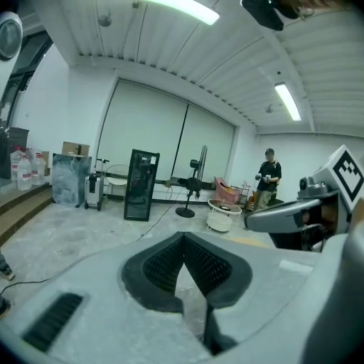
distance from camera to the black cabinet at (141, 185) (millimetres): 1499
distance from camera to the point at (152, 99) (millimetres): 2080
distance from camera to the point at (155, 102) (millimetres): 2126
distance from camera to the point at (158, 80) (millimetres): 1796
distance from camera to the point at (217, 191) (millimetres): 2712
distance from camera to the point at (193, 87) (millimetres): 2096
